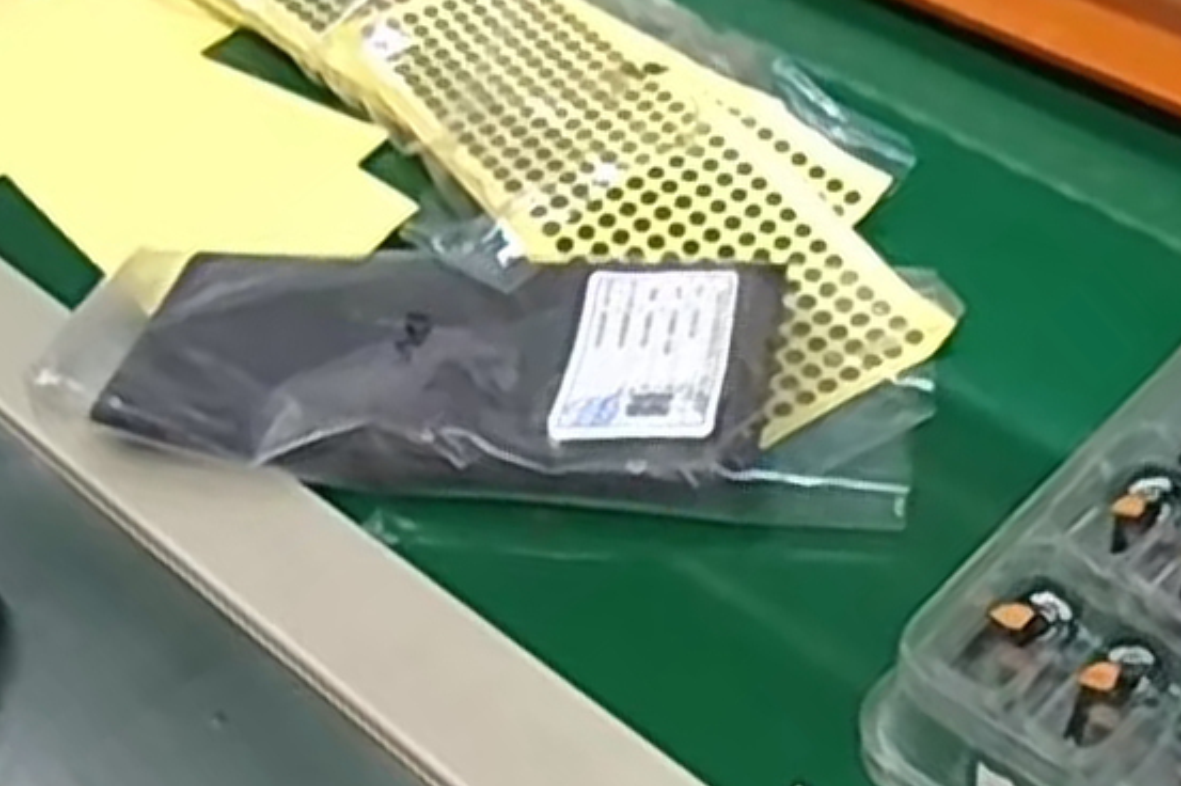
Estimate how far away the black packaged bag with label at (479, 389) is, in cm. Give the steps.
Edges: (50, 351), (930, 406)
Actual span ≈ 25.8 cm
Span in pixels = √((930 - 50)² + (406 - 351)²) = 882 px
Focal length ≈ 1650 px
Depth = focal length × actual span / span in pixels = 1650 × 25.8 / 882 = 48.3 cm
